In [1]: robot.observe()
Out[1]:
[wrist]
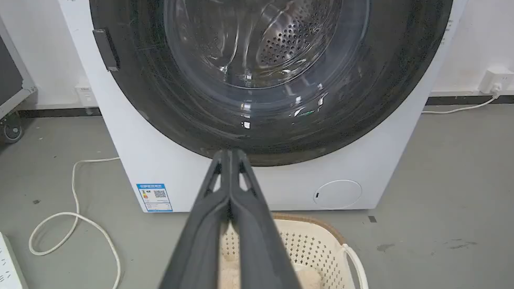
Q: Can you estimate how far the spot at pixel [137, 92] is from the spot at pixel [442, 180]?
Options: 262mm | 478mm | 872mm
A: 872mm
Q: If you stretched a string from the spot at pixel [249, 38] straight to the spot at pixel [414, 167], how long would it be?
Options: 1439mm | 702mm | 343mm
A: 702mm
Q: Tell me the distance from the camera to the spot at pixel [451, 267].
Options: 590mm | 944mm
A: 590mm
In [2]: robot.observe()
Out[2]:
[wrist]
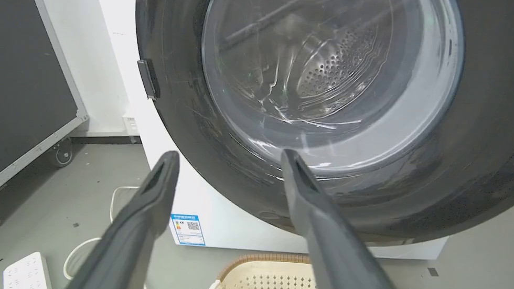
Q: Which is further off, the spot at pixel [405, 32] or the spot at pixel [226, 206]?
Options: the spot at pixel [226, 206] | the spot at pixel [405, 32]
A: the spot at pixel [226, 206]
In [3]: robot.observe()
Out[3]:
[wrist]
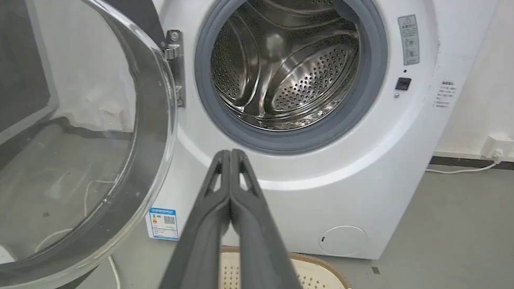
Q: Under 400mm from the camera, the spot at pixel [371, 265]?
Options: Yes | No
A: No
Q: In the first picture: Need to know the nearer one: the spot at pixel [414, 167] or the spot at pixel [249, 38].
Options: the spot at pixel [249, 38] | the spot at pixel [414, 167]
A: the spot at pixel [249, 38]
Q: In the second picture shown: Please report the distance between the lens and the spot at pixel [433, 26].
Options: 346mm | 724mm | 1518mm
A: 346mm
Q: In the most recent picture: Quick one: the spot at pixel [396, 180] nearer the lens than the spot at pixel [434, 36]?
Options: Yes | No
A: No
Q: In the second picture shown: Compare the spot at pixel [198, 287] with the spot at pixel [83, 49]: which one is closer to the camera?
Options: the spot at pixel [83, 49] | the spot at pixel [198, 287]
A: the spot at pixel [198, 287]
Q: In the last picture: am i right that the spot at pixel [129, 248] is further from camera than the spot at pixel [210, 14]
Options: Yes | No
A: Yes
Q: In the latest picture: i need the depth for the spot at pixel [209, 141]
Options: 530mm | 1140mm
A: 530mm
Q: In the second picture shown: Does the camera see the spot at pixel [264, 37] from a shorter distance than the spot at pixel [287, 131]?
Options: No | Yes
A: Yes
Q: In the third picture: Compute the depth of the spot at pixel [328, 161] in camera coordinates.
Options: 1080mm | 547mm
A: 547mm
